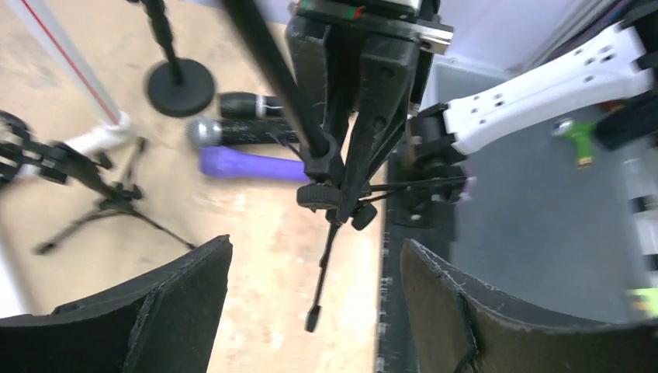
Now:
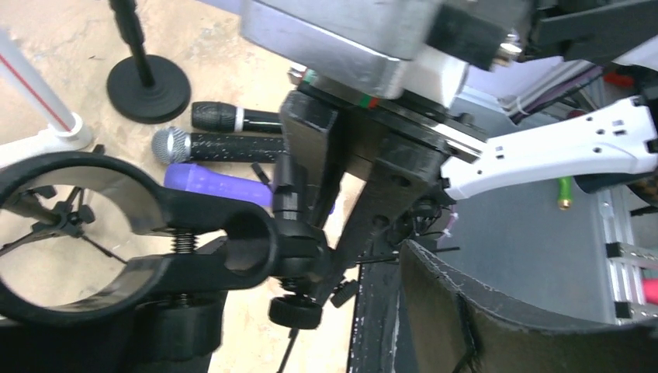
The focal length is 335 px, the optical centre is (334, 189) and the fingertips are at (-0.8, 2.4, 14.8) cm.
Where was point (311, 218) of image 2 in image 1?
[322, 131]
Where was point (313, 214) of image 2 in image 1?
[324, 129]
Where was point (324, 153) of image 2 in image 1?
[325, 65]
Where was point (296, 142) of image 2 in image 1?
[301, 62]
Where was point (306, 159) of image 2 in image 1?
[311, 78]
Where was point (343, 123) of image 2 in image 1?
[338, 42]
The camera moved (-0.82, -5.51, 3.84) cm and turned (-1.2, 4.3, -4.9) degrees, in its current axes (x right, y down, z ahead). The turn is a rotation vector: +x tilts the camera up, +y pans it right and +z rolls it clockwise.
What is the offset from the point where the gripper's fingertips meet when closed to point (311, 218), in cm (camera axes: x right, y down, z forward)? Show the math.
Match in image 1: (322, 131)
Lens distortion: small
Corrected for the turn = (322, 131) rotated by (1.2, -4.3, 4.9) degrees = (302, 122)
Disparity in y = 122 - 218 = -96 px
Pixels from centre = 122 - 189 = -67 px
Depth = (focal length * move down - pixels from centre * move ahead) / disparity = (335 * (-5.51) - (-67) * 3.84) / (-96) = (-1845.85 - (-257.28)) / (-96) = -1588.57 / (-96) = 16.5 cm
Right of the camera = (x - centre x) * depth / focal length = (311 - 334) * 16.5 / 335 = -1.1 cm
Down from the camera = (y - centre y) * depth / focal length = (218 - 189) * 16.5 / 335 = 1.4 cm
Offset = (right, down, depth) - fingertips = (-1.1, 1.4, 16.5) - (-0.8, 2.4, 14.8) = (-0.3, -1.0, 1.7) cm
Would closing now pinch that exact spot? no
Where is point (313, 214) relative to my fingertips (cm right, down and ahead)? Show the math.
Match in image 1: (324, 129)
Lens distortion: small
Corrected for the turn = (324, 129) rotated by (1.2, -4.3, 4.9) degrees = (304, 120)
Disparity in y = 120 - 214 = -94 px
Pixels from centre = 120 - 189 = -69 px
Depth = (focal length * move down - pixels from centre * move ahead) / disparity = (335 * (-5.51) - (-69) * 3.84) / (-94) = (-1845.85 - (-264.96)) / (-94) = -1580.89 / (-94) = 16.8 cm
Right of the camera = (x - centre x) * depth / focal length = (313 - 334) * 16.8 / 335 = -1.1 cm
Down from the camera = (y - centre y) * depth / focal length = (214 - 189) * 16.8 / 335 = 1.3 cm
Offset = (right, down, depth) - fingertips = (-1.1, 1.3, 16.8) - (-0.8, 2.4, 14.8) = (-0.3, -1.1, 2.0) cm
Would closing now pinch that exact spot? no
